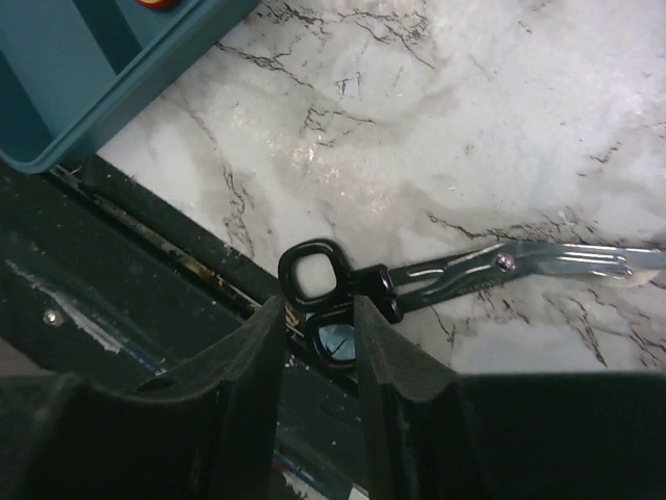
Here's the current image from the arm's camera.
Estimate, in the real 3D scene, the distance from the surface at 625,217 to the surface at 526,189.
3.3 cm
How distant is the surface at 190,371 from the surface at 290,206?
10.2 cm
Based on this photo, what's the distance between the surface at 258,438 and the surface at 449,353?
9.7 cm
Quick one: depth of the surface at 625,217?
13.4 cm
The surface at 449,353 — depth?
16.8 cm
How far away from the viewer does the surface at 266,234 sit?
18.2 cm
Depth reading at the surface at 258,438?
9.6 cm
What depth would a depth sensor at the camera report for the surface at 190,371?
8.3 cm
